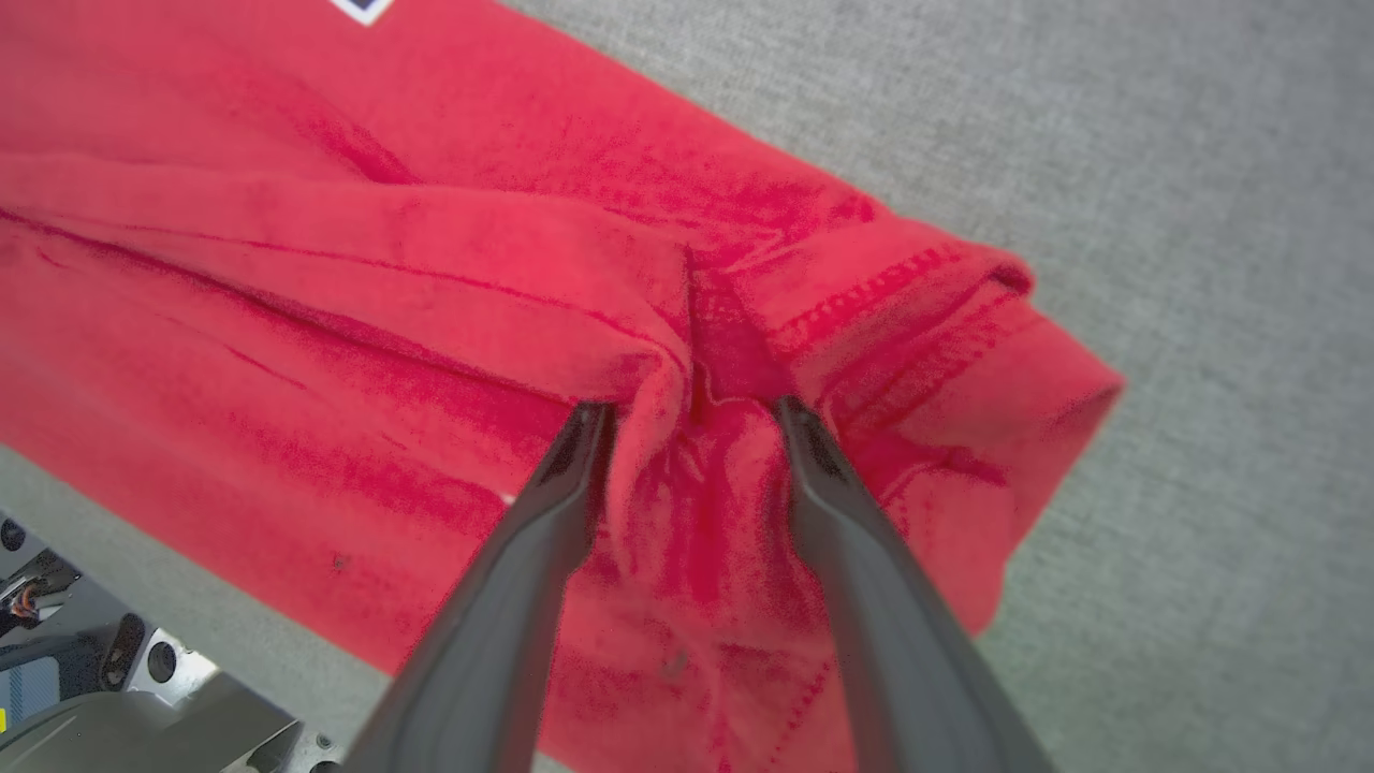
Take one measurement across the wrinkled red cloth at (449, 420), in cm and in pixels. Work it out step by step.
Physical size ≈ 14.2 cm
Endpoints: (339, 644), (622, 69)
Apparent size = √((622 − 339)² + (644 − 69)²) = 641 px
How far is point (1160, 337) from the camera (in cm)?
9.5
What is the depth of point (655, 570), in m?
0.10
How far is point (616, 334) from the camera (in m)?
0.09
